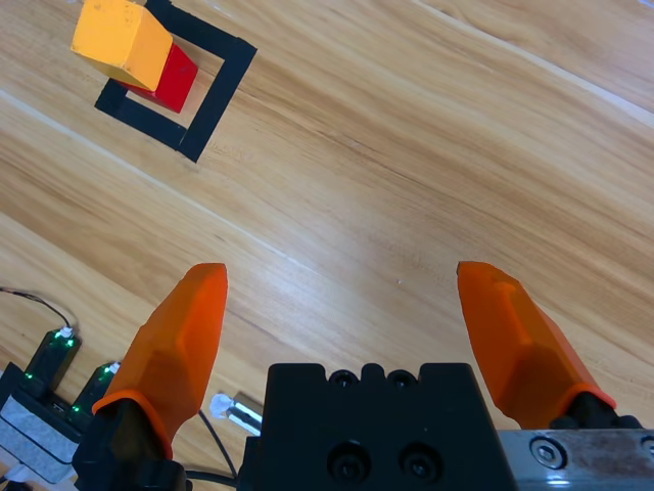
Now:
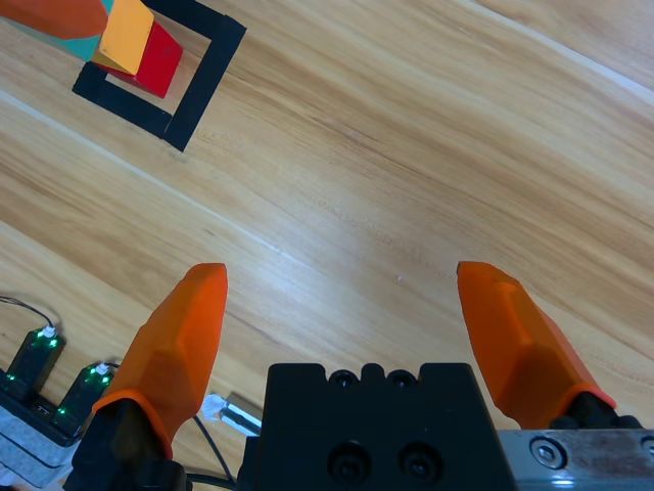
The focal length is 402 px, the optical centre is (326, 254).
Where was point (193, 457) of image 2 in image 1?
[200, 456]
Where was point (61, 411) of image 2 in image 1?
[76, 409]
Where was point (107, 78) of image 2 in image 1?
[127, 94]
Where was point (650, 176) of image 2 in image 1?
[638, 185]
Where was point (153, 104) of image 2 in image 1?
[169, 119]
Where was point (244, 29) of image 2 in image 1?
[255, 49]
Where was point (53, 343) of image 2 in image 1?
[70, 343]
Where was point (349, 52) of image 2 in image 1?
[353, 71]
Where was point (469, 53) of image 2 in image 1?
[464, 71]
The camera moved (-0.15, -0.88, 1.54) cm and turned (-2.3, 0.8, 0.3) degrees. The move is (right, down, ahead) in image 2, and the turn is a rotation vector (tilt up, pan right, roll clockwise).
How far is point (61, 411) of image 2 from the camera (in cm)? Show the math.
Match in image 1: (76, 409)
Lens distortion: small
With the camera's turn undone = (76, 409) rotated by (2.3, -0.8, -0.3) degrees = (73, 393)
Disparity in y = 393 - 411 = -18 px
Pixels from centre = 393 - 254 = 139 px
Depth = (focal length * move down - pixels from centre * move ahead) / disparity = (402 * (-0.88) - 139 * 1.54) / (-18) = (-353.76 - 214.06) / (-18) = -567.82 / (-18) = 31.5 cm
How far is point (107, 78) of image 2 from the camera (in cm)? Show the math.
Match in image 1: (127, 94)
Lens distortion: small
With the camera's turn undone = (127, 94) rotated by (2.3, -0.8, -0.3) degrees = (116, 75)
Disparity in x = 116 - 107 = 9 px, too small to triangulate
Depth by eye: about 30.3 cm
